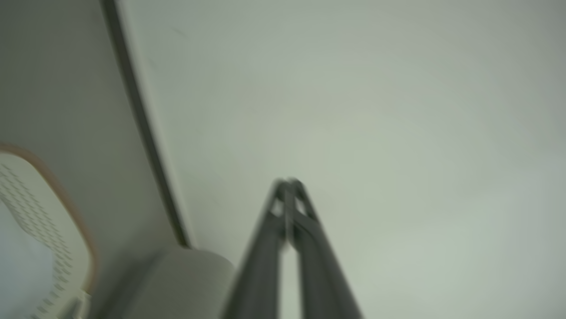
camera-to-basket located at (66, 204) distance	329 mm
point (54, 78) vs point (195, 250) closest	point (54, 78)
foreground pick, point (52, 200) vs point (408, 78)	point (52, 200)
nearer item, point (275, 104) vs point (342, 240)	point (275, 104)
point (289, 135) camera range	690 mm
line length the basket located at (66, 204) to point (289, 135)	539 mm
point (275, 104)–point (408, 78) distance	378 mm
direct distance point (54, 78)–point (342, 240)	1006 mm
